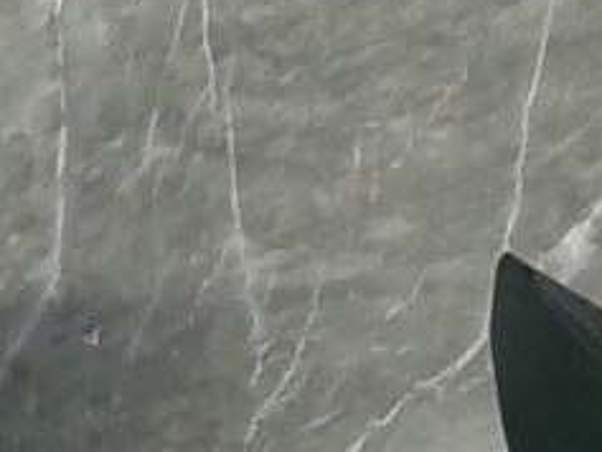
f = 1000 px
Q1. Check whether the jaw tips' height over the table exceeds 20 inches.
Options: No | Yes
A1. No

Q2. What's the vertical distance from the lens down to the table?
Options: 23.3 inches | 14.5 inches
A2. 14.5 inches

